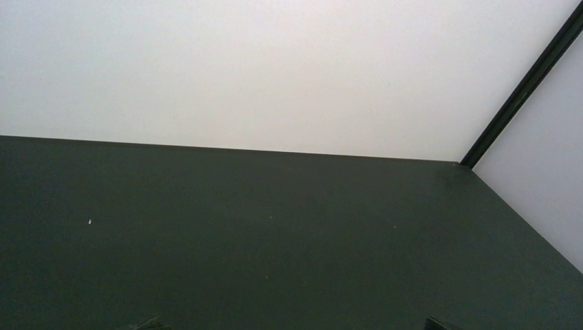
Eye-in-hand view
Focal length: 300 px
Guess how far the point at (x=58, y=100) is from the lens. Approximately 51.1 cm.
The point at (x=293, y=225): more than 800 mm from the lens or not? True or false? False.
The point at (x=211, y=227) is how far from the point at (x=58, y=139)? Approximately 33.6 cm.
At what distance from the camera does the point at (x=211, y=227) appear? Approximately 46.8 cm.
